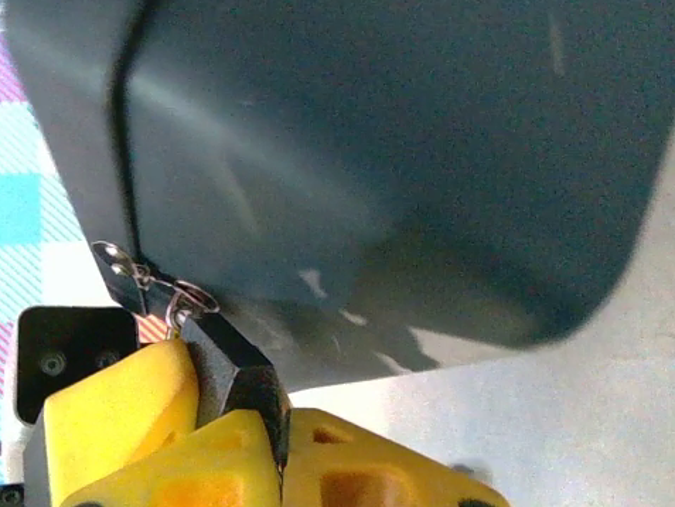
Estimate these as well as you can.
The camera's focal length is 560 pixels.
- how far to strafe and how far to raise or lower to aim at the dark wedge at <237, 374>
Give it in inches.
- left by 0.3 inches, up by 0.4 inches
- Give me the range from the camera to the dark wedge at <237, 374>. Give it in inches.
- 3.7 inches
